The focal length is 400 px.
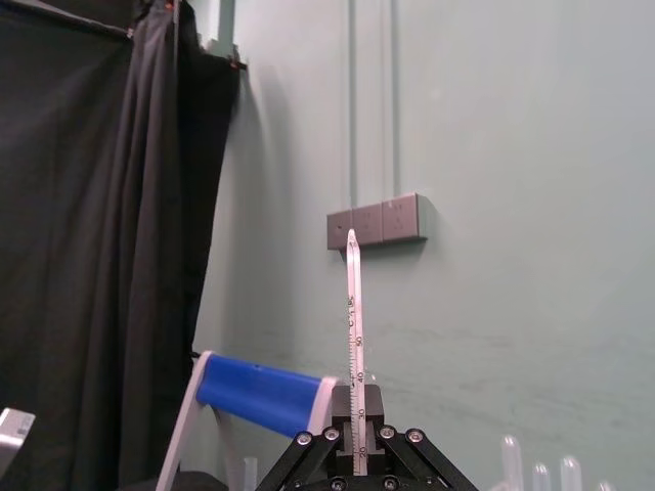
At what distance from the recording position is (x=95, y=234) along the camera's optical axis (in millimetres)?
1119

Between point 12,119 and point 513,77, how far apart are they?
1.245 m

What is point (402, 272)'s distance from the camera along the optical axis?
850 mm

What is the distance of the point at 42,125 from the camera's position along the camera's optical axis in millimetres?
1117

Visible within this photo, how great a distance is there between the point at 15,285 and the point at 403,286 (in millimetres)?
1005

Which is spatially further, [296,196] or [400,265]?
[296,196]

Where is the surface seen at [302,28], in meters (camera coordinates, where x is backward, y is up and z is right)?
(-1.203, 0.674, -0.087)

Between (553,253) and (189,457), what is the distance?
51.31 inches

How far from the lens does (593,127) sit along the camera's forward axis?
2.006 ft

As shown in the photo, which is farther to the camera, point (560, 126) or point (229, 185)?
point (229, 185)

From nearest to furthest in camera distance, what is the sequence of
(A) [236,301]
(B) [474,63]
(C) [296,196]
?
(B) [474,63] < (C) [296,196] < (A) [236,301]

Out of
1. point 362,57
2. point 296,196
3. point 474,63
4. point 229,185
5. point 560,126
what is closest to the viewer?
point 560,126

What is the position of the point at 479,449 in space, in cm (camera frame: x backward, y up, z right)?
(-69.0, -34.1, 25.5)

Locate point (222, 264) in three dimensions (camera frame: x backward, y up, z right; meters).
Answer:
(-1.420, -0.044, -0.383)

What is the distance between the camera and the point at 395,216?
82.8 centimetres

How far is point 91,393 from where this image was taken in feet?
3.188

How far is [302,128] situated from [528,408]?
0.890 m

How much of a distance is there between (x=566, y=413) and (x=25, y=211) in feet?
4.332

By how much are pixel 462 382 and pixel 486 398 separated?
0.051 m

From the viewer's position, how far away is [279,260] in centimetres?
117.4

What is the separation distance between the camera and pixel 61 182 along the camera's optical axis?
3.698ft

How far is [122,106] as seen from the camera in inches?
48.42

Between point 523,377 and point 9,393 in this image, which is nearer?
point 523,377
